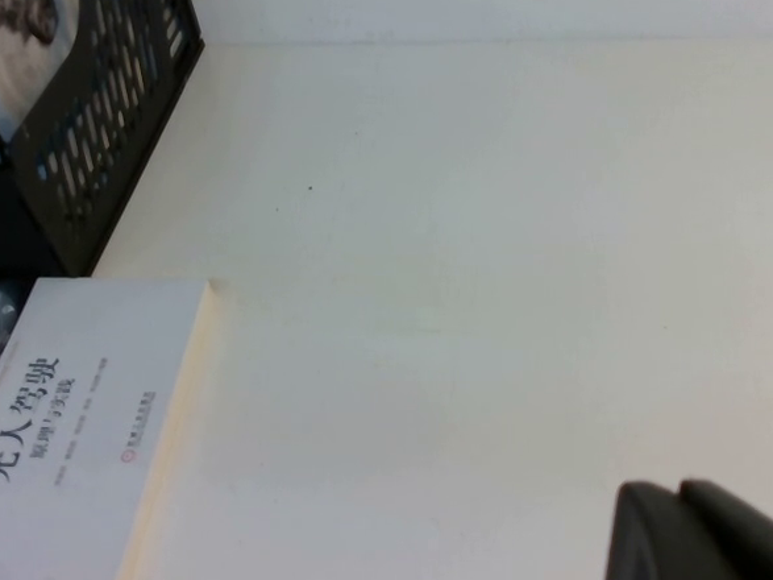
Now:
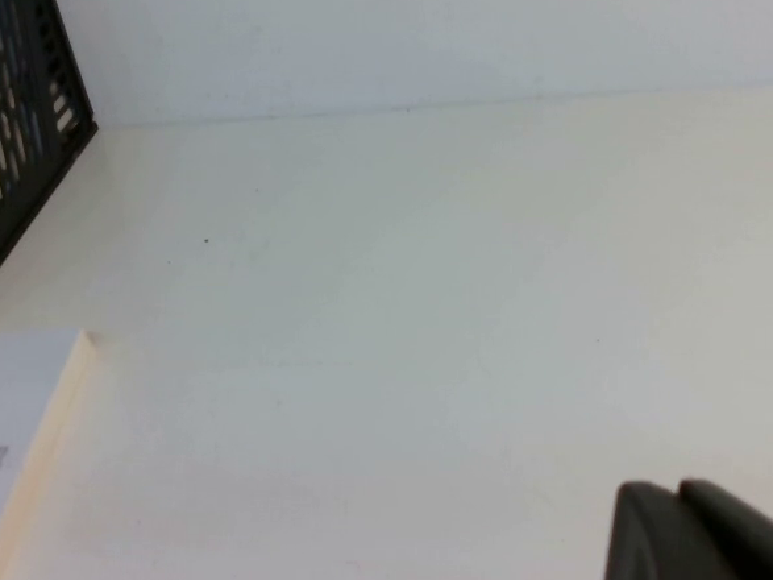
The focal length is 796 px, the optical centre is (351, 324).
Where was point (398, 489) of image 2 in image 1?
[479, 458]
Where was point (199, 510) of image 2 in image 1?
[313, 462]
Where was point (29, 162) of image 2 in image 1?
[147, 95]
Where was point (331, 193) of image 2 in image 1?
[428, 139]
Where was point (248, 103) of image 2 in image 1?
[349, 27]
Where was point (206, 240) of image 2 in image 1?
[311, 187]
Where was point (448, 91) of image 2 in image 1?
[551, 23]
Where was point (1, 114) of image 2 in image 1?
[124, 51]
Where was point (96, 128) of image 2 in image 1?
[203, 46]
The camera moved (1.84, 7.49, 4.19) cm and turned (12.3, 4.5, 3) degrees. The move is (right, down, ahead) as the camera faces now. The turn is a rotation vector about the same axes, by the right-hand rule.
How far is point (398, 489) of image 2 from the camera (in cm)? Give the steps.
Same point in image 1: (479, 458)
Lens distortion: small
Without the rotation = (479, 458) rotated by (-12.3, -4.5, -3) degrees = (433, 635)
Shift in y = 635 - 489 = 146 px
Pixels from centre = 635 - 324 = 311 px
Depth = (focal length · move down - pixels from centre · move ahead) / shift = (796 · 7.49 - 311 · 4.19) / 146 = (5962.04 - 1303.09) / 146 = 4658.95 / 146 = 31.9 cm
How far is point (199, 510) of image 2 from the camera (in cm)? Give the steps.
Same point in image 1: (313, 462)
Lens distortion: small
Without the rotation = (313, 462) rotated by (-12.3, -4.5, -3) degrees = (258, 653)
Shift in y = 653 - 510 = 143 px
Pixels from centre = 653 - 324 = 329 px
Depth = (focal length · move down - pixels from centre · move ahead) / shift = (796 · 7.49 - 329 · 4.19) / 143 = (5962.04 - 1378.51) / 143 = 4583.53 / 143 = 32.1 cm
